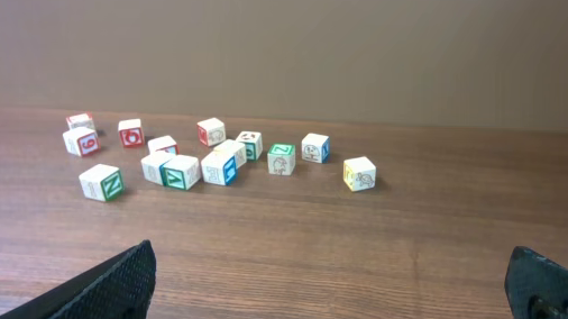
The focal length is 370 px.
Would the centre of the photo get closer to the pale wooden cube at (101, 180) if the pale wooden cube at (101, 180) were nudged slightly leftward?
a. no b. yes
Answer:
a. no
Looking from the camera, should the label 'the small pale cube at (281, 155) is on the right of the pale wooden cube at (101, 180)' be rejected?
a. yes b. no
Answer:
b. no
